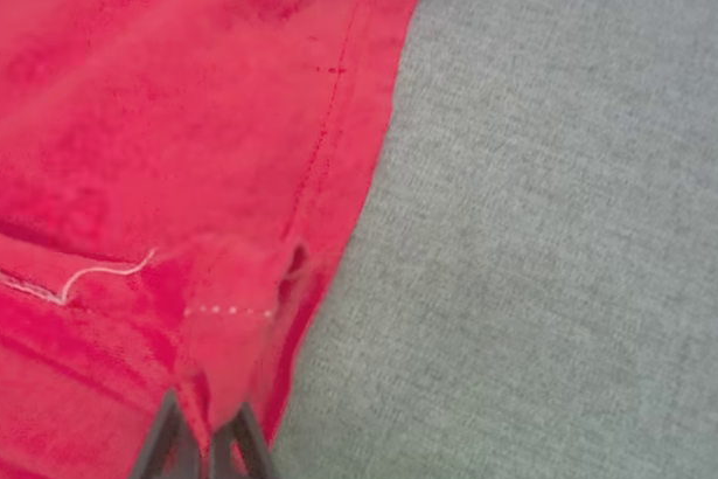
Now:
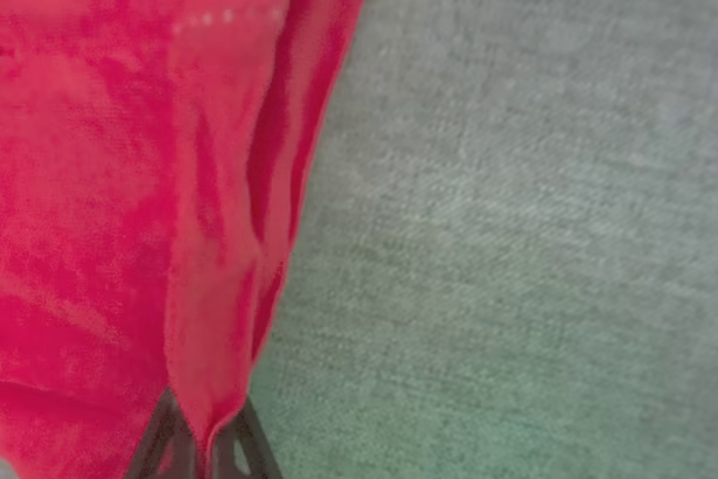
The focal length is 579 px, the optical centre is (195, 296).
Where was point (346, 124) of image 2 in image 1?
[297, 427]
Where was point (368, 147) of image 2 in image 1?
[308, 447]
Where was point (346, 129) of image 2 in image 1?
[296, 430]
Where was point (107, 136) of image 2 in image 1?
[141, 389]
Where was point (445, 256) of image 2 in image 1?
out of view
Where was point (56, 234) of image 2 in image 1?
[84, 444]
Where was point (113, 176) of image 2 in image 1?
[136, 417]
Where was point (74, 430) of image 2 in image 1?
out of view
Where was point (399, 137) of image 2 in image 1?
[329, 446]
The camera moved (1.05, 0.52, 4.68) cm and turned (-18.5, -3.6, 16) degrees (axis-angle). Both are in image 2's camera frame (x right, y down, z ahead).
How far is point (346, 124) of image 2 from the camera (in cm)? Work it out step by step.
In image 1: (297, 427)
Lens distortion: small
With the camera's turn undone = (297, 427) rotated by (18.5, 3.6, -16) degrees = (340, 202)
Parallax in y = 202 - 124 = 78 px
Pixels from centre = 202 - 296 = -94 px
Depth = (focal length · move down - pixels from centre · move ahead) / parallax = (579 · 0.52 - (-94) · 4.68) / 78 = (301.08 - (-439.92)) / 78 = 741 / 78 = 9.5 cm
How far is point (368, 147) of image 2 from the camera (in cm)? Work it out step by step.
In image 1: (308, 447)
Lens distortion: small
With the camera's turn undone = (308, 447) rotated by (18.5, 3.6, -16) degrees = (354, 218)
Parallax in y = 218 - 147 = 71 px
Pixels from centre = 218 - 296 = -78 px
Depth = (focal length · move down - pixels from centre · move ahead) / parallax = (579 · 0.52 - (-78) · 4.68) / 71 = (301.08 - (-365.04)) / 71 = 666.12 / 71 = 9.4 cm
